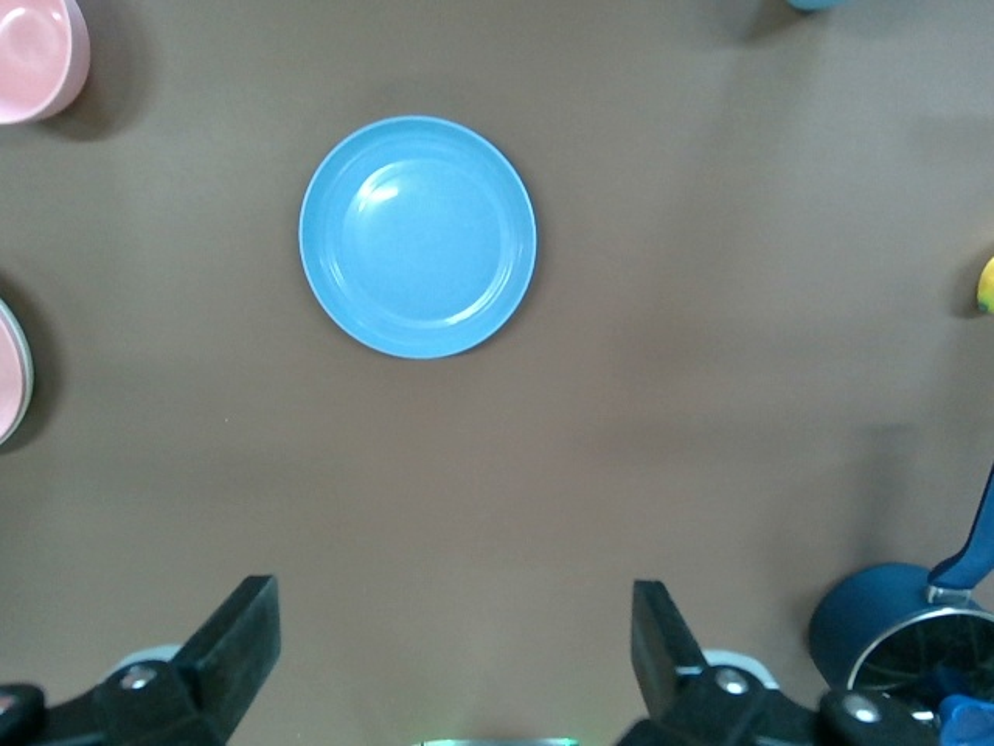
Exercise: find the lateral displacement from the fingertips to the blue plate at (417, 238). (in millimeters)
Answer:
Left: 58 millimeters
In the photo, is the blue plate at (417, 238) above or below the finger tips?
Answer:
Above
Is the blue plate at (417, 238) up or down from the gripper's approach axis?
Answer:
Up
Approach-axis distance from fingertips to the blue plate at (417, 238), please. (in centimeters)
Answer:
37.2 centimeters
